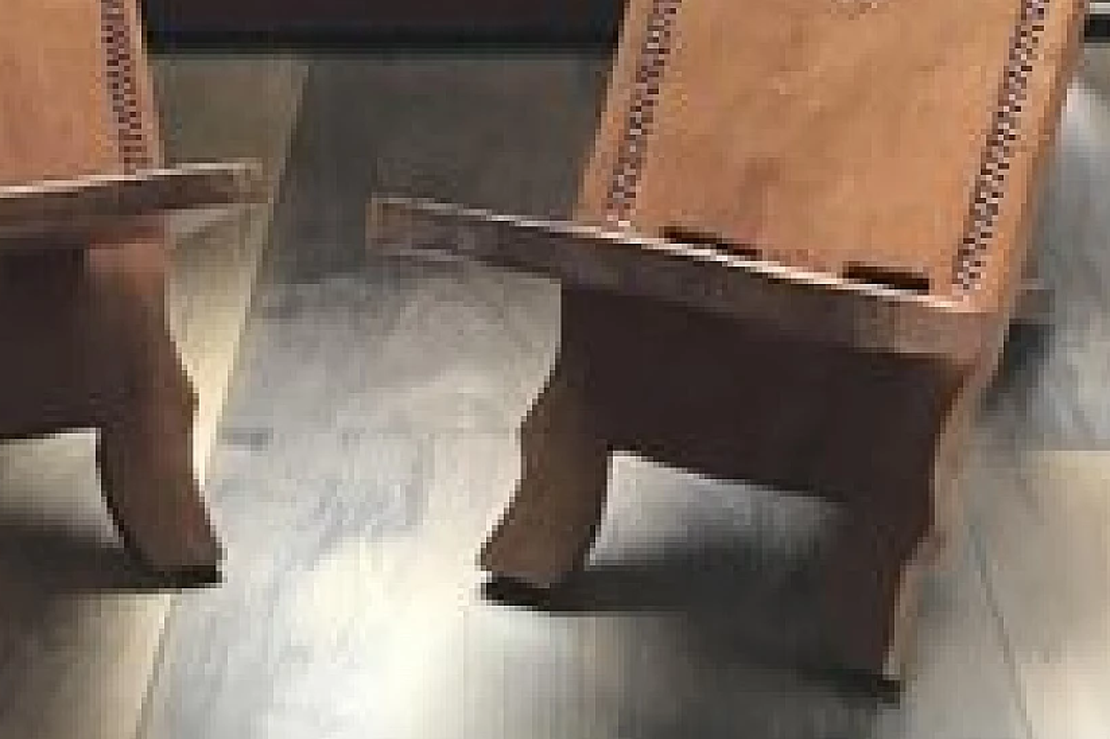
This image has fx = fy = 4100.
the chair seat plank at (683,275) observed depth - 1.53 meters
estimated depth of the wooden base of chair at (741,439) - 1.64 meters
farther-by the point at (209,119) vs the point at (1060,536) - 0.43 meters
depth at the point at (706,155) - 1.66 meters
